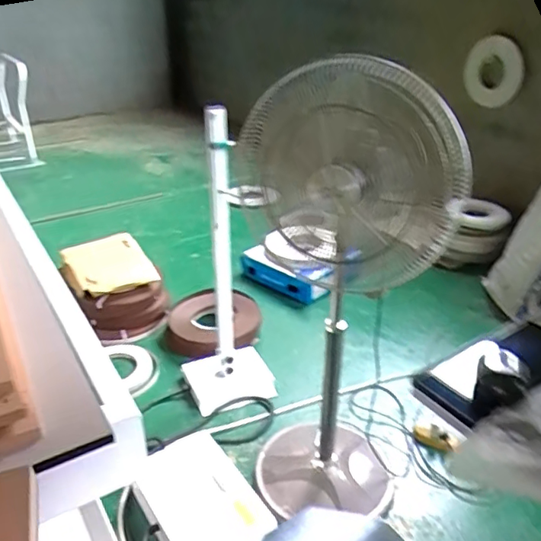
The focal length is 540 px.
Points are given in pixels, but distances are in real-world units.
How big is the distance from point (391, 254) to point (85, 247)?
1.38 m

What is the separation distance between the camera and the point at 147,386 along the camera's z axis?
200.8 centimetres

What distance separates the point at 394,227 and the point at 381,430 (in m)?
0.95

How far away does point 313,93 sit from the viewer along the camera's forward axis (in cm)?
118.3

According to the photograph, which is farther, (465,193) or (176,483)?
(176,483)

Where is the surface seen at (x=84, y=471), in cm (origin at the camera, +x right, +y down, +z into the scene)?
(-26.7, 28.7, 77.3)

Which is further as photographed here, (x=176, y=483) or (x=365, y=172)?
(x=176, y=483)

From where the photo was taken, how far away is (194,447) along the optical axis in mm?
1694

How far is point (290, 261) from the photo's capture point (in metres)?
2.94

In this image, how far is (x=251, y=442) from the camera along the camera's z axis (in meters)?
1.79

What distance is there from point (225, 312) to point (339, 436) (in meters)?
0.67

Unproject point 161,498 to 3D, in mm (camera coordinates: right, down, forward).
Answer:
(-301, 629, 1489)

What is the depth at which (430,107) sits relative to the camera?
1.04 meters

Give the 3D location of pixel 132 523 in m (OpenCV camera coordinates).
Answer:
(-0.373, 0.688, 1.467)

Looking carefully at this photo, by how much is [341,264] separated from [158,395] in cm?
103.5

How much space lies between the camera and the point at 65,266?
83.42 inches

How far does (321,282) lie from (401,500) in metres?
1.23

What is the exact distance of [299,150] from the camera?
127.9 cm

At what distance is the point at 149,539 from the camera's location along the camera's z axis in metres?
1.44

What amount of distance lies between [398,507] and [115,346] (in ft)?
3.83

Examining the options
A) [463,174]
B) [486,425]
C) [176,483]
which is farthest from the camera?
[176,483]

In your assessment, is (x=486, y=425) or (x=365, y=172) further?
(x=365, y=172)

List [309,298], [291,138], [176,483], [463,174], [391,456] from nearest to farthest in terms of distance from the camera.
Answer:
[463,174] → [291,138] → [176,483] → [391,456] → [309,298]
